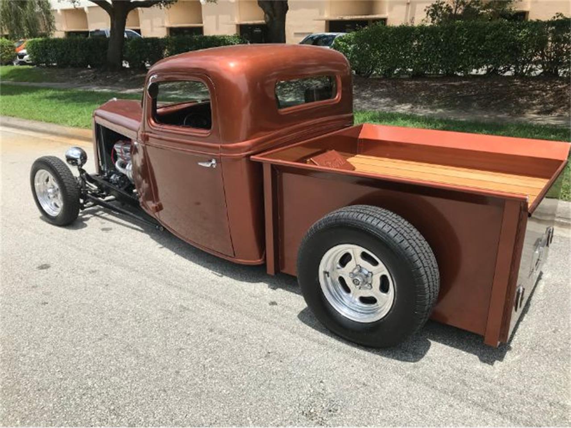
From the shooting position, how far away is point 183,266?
167 inches

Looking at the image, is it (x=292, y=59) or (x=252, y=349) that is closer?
(x=252, y=349)

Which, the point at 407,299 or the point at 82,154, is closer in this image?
the point at 407,299

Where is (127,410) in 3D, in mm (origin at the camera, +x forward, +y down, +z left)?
(2590, 1007, 810)

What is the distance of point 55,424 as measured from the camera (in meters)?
2.52

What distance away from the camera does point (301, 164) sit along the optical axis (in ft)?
10.4

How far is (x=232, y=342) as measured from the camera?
3.15 metres

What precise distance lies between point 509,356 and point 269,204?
174cm

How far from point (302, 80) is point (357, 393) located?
2474 millimetres

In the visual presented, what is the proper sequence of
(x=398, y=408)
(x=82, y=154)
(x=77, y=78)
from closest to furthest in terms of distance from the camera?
(x=398, y=408) → (x=82, y=154) → (x=77, y=78)

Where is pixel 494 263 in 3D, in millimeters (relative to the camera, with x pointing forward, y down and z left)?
(2602, 256, -1078)

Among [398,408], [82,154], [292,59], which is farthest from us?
[82,154]

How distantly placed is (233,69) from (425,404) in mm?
2360

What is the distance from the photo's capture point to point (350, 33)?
14156 millimetres

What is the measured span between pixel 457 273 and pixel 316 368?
950 mm

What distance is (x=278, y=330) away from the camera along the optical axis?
327 centimetres

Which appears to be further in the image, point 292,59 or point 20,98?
point 20,98

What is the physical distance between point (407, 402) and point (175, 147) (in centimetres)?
240

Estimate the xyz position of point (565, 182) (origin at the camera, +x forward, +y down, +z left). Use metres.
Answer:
(5.75, -0.36, -3.19)

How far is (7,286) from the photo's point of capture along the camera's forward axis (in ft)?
13.0

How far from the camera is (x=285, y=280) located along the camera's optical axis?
395 cm

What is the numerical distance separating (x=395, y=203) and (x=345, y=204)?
0.35m

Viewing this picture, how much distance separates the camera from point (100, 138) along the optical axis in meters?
5.45
